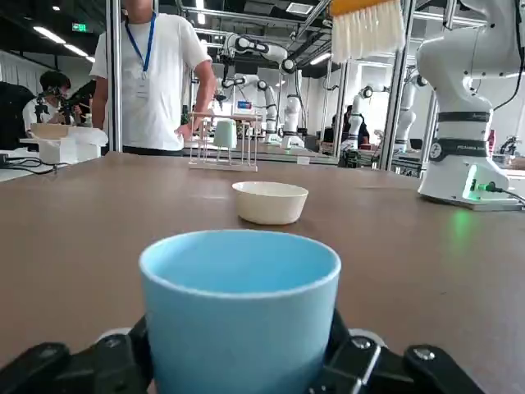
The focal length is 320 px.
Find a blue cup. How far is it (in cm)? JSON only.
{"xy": [241, 300], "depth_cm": 8.6}
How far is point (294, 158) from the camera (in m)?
2.014
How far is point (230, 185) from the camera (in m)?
0.760
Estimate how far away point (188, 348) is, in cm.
9.2
